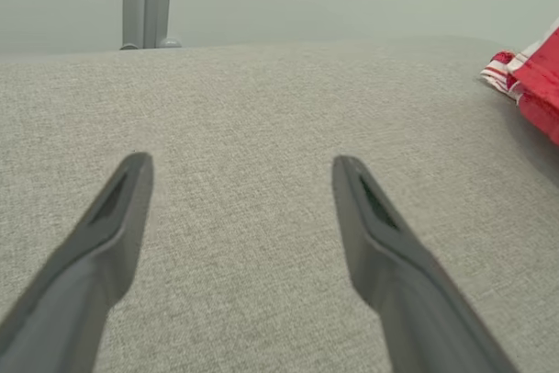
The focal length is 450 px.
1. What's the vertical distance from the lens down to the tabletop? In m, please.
Approx. 0.157 meters
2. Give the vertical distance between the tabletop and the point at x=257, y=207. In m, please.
Approx. 0.000 meters
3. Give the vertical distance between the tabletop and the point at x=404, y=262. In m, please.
Approx. 0.102 meters
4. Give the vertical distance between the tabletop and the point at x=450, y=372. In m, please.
Approx. 0.103 meters
